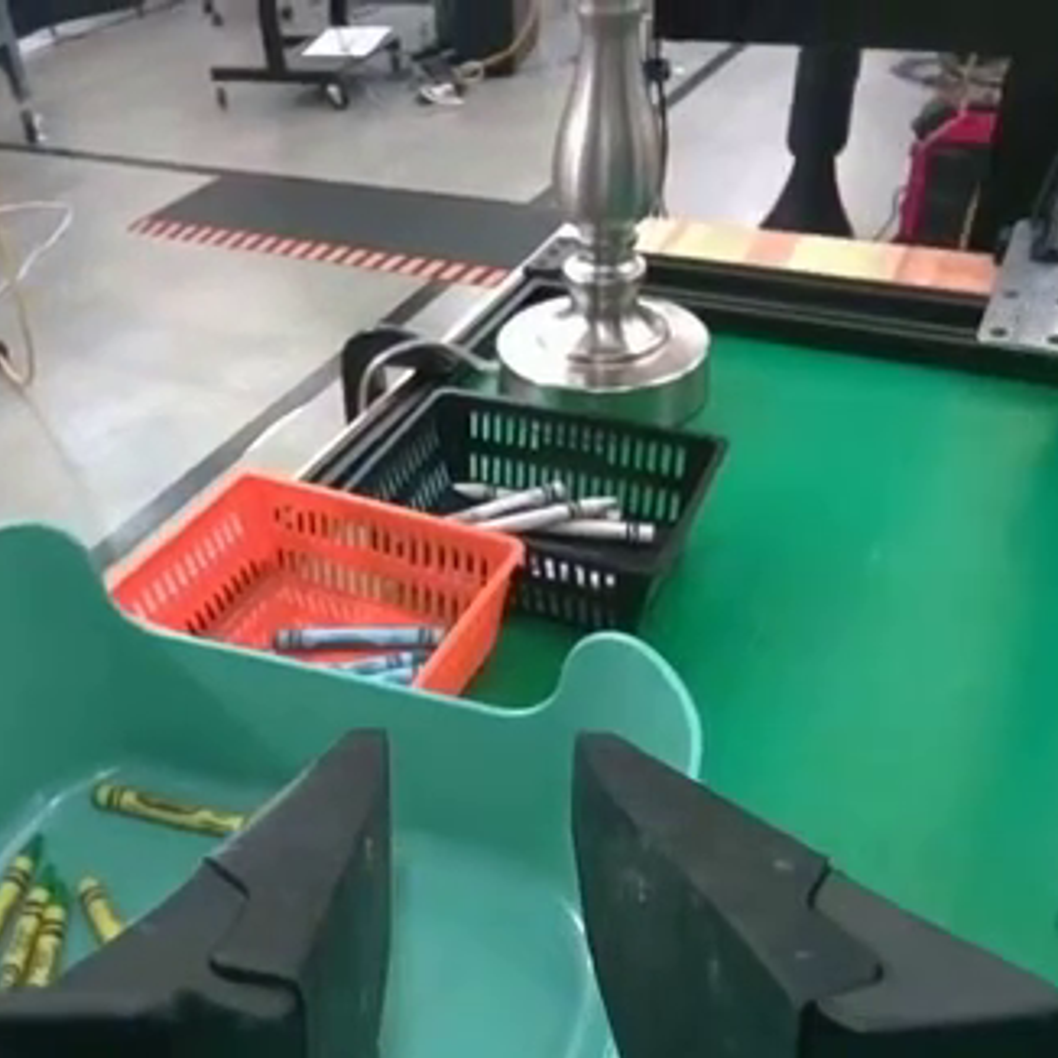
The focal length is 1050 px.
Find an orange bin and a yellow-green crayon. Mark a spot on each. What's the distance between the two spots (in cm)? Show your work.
Orange bin: pixel (296, 556), depth ≈ 51.6 cm
Yellow-green crayon: pixel (124, 799), depth ≈ 42.2 cm
Gap across the image ≈ 11.8 cm
Depth gap = 51.6 - 42.2 = 9.4 cm
Total distance = √(gap across the image² + depth gap²) = √(11.8² + 9.4²) = 15.1 cm
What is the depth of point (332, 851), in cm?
7.6
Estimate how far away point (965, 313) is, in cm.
65.3
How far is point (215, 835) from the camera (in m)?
0.408
